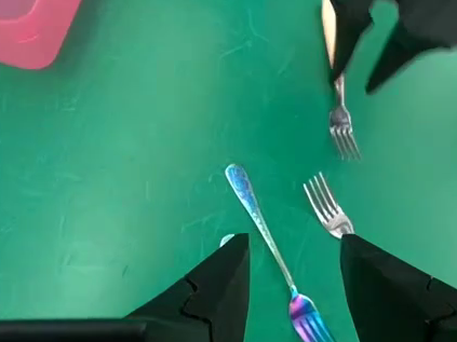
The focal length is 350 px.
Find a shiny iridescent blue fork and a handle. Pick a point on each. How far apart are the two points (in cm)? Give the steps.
Shiny iridescent blue fork: at (307, 320), depth ≈ 28.5 cm
Handle: at (237, 176), depth ≈ 31.0 cm
Difference across the image ≈ 13.3 cm
Depth difference = 31.0 - 28.5 = 2.5 cm
Total distance = √(difference across the image² + depth difference²) = √(13.3² + 2.5²) = 13.5 cm
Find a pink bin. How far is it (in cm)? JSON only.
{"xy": [2, 25], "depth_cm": 23.5}
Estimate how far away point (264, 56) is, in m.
0.355
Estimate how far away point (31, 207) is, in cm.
26.2
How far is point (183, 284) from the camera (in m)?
0.072
